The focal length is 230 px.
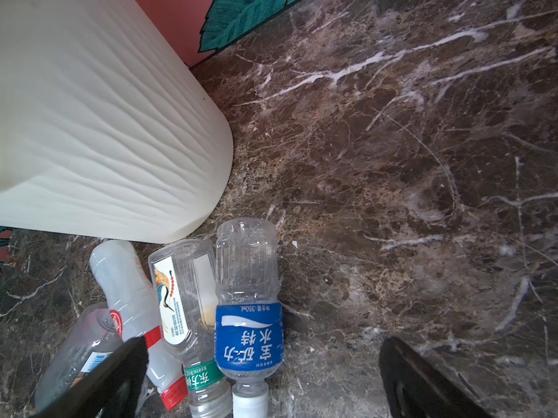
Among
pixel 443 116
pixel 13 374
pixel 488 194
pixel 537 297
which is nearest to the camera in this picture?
pixel 537 297

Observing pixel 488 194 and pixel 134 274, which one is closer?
pixel 488 194

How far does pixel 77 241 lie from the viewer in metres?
0.415

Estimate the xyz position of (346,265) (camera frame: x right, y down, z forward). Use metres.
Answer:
(0.064, 0.052, 0.231)

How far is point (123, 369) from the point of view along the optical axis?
0.244 feet

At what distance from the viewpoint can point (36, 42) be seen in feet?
0.399

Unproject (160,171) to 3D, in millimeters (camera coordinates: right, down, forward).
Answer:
(-115, -34, 218)

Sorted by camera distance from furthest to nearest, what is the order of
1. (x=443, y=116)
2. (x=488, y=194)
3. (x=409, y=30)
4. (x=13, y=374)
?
(x=13, y=374), (x=409, y=30), (x=443, y=116), (x=488, y=194)

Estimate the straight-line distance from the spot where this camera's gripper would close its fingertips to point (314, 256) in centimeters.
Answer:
15.7

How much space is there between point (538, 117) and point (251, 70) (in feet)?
1.026

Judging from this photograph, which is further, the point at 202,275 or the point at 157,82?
the point at 202,275

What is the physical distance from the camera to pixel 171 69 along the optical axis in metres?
0.221

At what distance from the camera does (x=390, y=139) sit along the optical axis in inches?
9.75

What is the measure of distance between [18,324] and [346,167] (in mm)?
671

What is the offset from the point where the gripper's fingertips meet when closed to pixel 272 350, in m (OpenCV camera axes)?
(0.000, 0.057, 0.099)

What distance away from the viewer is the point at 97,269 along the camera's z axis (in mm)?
278

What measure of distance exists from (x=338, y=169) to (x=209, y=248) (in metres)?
0.167

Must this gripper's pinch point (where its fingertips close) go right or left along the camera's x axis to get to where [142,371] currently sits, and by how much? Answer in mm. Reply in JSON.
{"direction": "left", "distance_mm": 47}

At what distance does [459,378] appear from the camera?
182mm

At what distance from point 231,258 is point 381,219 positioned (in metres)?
0.145

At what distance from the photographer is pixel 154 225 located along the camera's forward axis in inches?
10.08

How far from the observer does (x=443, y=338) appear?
19.2 cm

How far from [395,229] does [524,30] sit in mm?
198

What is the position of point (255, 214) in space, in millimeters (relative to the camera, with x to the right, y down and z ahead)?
(-30, 6, 284)

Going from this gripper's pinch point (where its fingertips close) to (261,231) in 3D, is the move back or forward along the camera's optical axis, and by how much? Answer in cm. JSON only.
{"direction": "forward", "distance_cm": 12.9}

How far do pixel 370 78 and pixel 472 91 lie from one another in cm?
9.2
